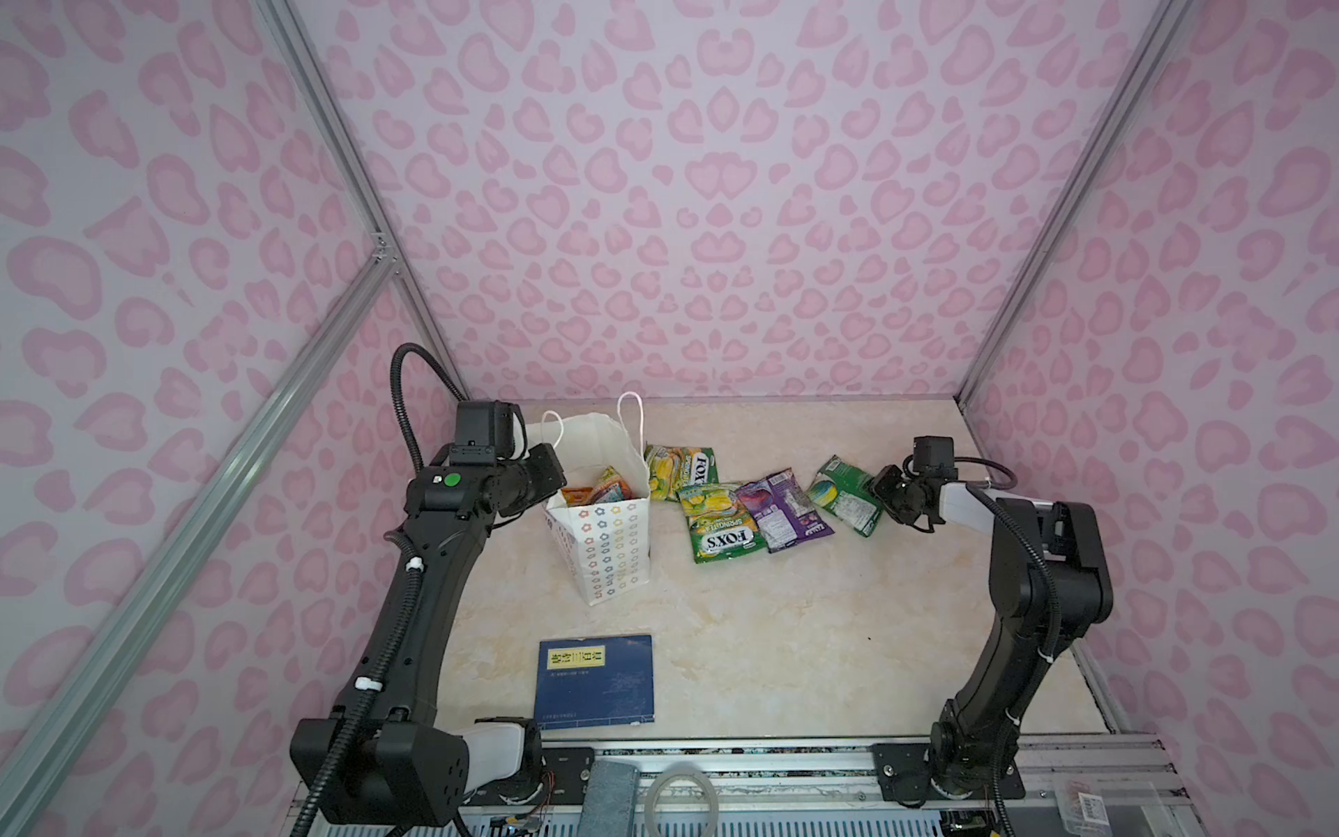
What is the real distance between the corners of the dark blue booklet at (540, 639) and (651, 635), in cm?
18.3
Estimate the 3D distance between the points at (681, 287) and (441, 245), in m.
0.45
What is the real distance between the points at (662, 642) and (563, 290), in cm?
69.1
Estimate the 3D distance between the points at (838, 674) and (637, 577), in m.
0.37
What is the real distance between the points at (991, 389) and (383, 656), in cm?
124.7
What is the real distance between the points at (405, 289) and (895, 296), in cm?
96.3
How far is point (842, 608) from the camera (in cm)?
91.7
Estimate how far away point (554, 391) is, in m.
1.23
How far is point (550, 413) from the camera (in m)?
0.73
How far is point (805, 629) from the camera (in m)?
0.89
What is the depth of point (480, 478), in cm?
51.5
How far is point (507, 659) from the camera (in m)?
0.85
